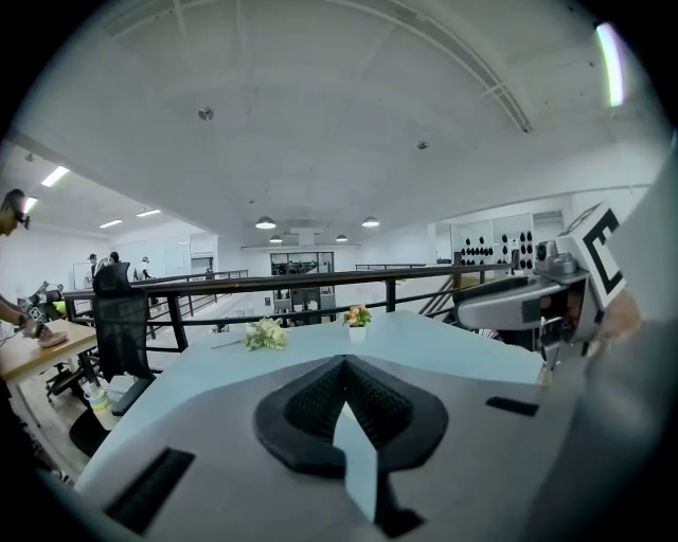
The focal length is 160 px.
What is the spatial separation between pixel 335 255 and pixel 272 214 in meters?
3.007

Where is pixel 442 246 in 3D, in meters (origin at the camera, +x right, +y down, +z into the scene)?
(3.284, -0.885, 4.674)

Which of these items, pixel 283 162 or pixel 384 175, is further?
pixel 384 175

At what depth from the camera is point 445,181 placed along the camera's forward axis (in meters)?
2.949

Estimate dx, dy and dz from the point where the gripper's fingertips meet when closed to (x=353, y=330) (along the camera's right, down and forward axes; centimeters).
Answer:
(3.9, 17.1, 48.9)

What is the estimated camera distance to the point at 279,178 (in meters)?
3.505

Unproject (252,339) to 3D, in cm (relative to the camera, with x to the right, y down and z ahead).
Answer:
(-33.6, 25.2, 53.8)

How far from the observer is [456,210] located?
9.723 feet

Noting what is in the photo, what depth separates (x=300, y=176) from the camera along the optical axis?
3.575 metres

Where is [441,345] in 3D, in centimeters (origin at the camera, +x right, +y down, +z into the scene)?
(37.9, 27.6, 52.0)

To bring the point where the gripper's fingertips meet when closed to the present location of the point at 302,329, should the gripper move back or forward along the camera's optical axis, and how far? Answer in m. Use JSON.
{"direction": "forward", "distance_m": 0.635}

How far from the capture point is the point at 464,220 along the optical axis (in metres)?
4.197

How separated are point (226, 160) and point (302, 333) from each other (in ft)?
12.480

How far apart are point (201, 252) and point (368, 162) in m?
5.434

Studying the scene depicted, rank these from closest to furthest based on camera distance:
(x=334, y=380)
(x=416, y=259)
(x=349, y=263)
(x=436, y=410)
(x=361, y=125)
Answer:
(x=436, y=410) → (x=334, y=380) → (x=361, y=125) → (x=416, y=259) → (x=349, y=263)

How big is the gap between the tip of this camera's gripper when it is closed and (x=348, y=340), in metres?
0.560

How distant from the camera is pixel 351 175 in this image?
3680mm

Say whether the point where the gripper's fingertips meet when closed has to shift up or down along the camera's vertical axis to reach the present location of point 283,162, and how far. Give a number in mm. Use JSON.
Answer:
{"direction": "up", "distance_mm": 2500}

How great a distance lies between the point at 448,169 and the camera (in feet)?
9.137

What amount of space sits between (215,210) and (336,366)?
4.750 meters

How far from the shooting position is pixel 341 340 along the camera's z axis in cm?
62.6

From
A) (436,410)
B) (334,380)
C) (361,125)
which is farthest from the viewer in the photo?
(361,125)

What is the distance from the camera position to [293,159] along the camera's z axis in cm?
295.5

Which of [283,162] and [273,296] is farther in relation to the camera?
[273,296]

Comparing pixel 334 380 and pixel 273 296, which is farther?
pixel 273 296

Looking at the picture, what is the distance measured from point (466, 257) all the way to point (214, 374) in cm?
617.5

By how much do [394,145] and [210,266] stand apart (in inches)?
233.88
